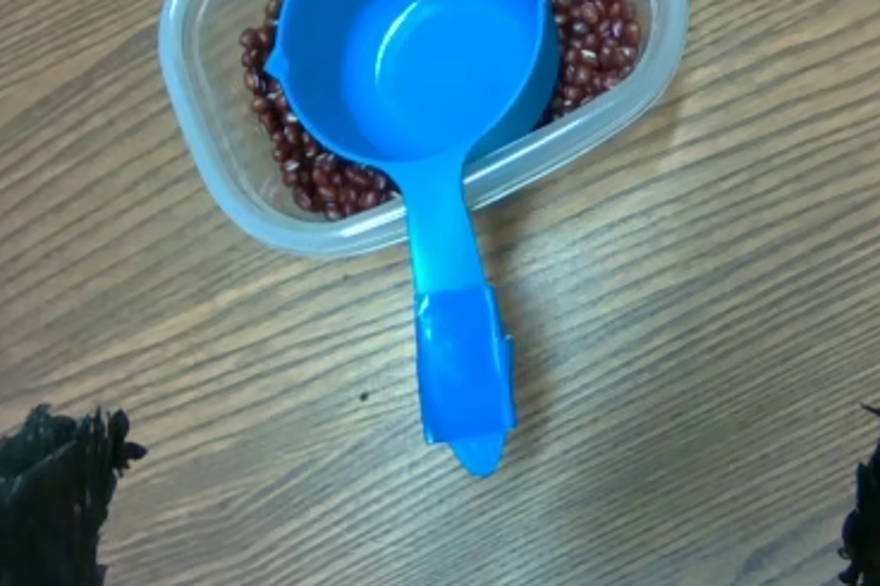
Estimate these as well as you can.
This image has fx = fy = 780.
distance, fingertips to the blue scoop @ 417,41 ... 20.5 centimetres
